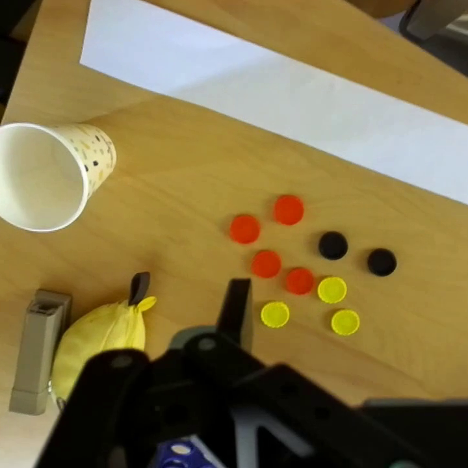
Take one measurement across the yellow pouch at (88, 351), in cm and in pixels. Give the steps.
Actual size ≈ 15.3 cm
Endpoints: (50, 381), (155, 300)
Size in pixels = √((155 - 50)² + (381 - 300)²) = 133 px
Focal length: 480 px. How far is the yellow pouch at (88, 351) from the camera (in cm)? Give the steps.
Depth = focal length × actual size / size in pixels = 480 × 15.3 / 133 = 55.2 cm
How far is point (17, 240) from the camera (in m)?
0.526
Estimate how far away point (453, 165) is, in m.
0.485
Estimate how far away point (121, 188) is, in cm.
50.2
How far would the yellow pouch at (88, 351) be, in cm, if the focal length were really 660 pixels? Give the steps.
Depth = focal length × actual size / size in pixels = 660 × 15.3 / 133 = 75.9 cm
